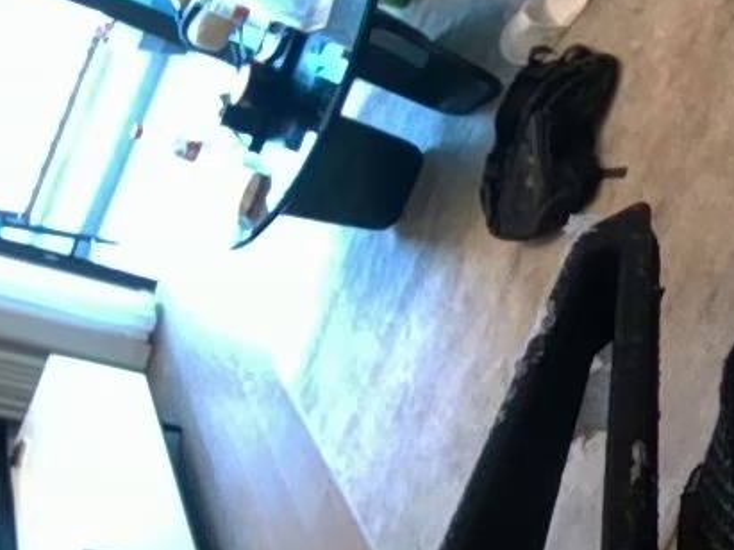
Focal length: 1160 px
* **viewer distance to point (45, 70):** 15.3 feet.
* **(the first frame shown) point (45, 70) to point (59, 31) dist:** 0.5 feet.
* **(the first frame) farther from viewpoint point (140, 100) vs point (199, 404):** Point (140, 100).
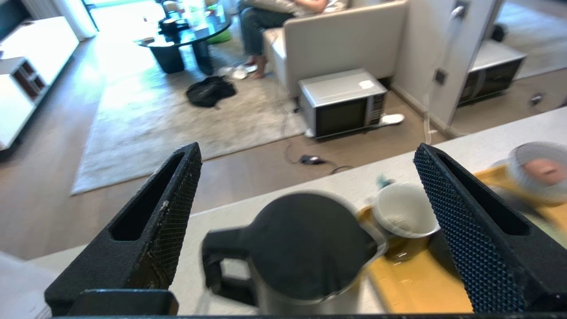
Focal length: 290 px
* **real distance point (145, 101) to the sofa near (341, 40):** 5.7 feet.
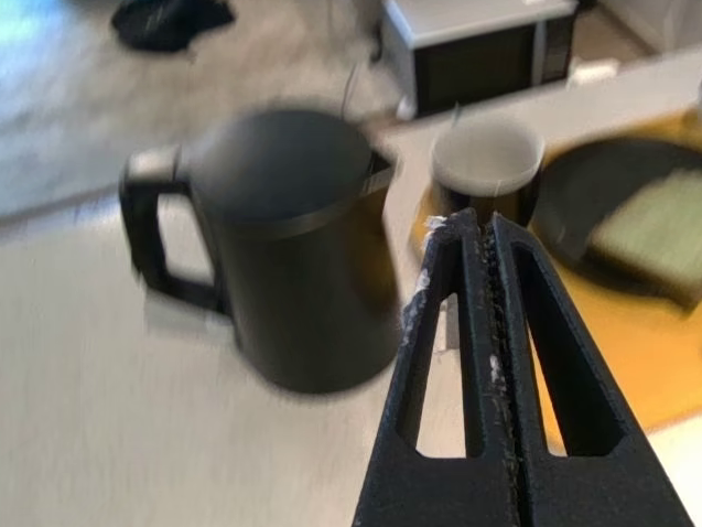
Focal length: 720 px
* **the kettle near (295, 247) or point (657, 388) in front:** The kettle near (295, 247).
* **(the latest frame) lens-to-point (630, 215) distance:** 2.0 feet.
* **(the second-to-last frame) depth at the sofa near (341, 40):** 6.2 feet.
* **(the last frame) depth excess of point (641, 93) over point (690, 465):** 0.9 feet.
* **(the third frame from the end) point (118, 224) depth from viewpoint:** 16.4 feet.
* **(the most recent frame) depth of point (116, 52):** 8.4 feet.
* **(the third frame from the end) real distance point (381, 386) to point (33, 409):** 5.5 feet.
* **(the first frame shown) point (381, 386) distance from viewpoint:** 9.1 feet.
